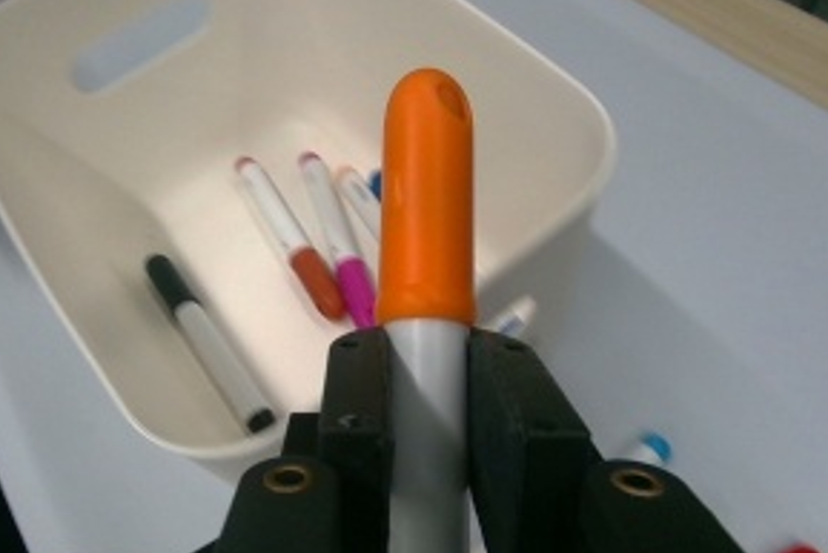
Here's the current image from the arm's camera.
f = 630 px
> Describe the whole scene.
A black gripper holds a white marker with an orange cap in front of an off-white plastic bin. Several markers with different coloured caps lie inside the bin, and a few more objects are on the pale surface outside it.
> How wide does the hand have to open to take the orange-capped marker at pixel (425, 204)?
approximately 0.016 meters
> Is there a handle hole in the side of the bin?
Yes, there is.
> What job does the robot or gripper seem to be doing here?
Putting markers into a bin.
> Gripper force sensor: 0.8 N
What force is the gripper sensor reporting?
The gripper force sensor reports 0.8 N.
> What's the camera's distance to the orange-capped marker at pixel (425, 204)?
approximately 0.107 meters
